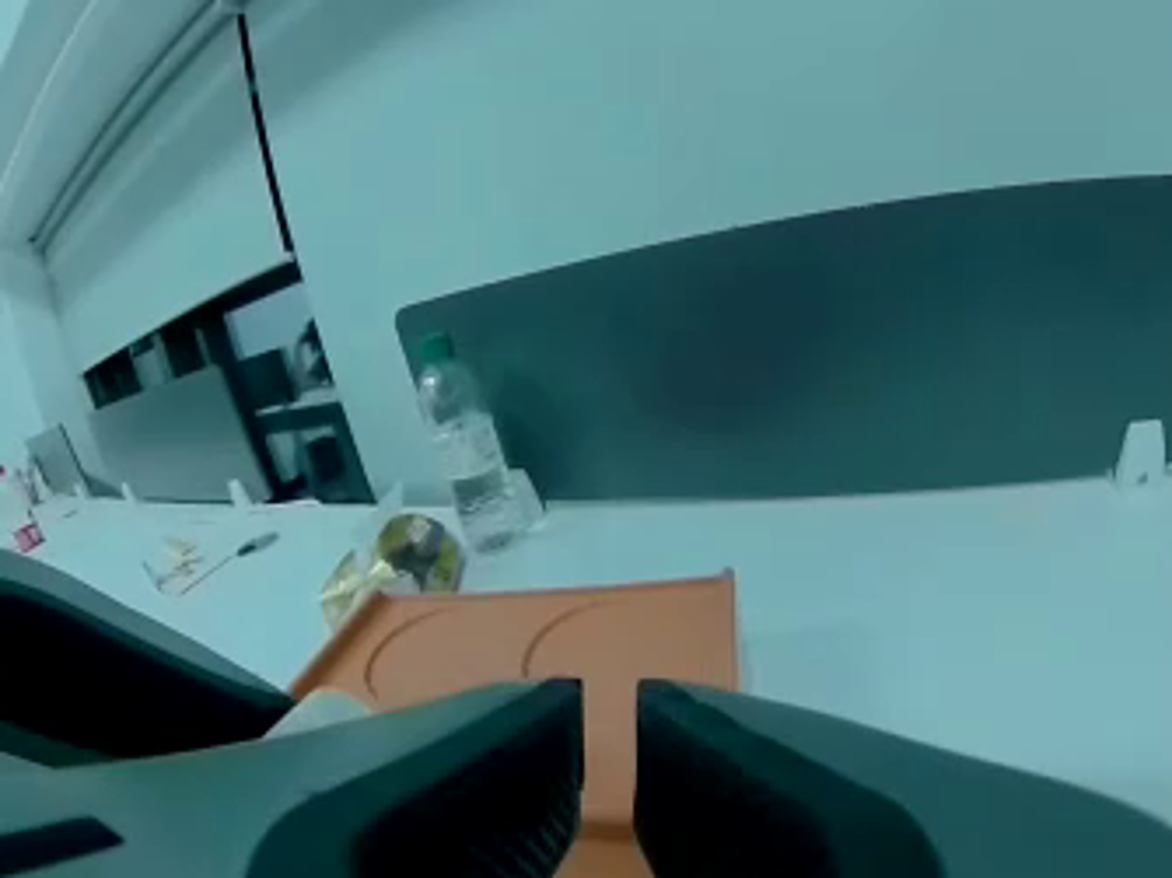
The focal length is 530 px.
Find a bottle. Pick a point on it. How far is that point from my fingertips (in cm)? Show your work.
Where the fingertips would meet: pixel (573, 672), depth ≈ 10.7 cm
Bottle: pixel (449, 393), depth ≈ 48.5 cm
Ahead = object depth - fingertip depth = 48.5 - 10.7 = 37.8 cm
Right of the fingertips ≈ -14.0 cm
Down from the fingertips ≈ -8.1 cm
Distance = sqrt(ahead^2 + right^2 + down^2) = sqrt(37.8^2 + (-14.0)^2 + (-8.1)^2) = 41.1 cm
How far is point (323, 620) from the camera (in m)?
0.470
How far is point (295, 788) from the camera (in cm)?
5.0
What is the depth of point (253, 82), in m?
0.867
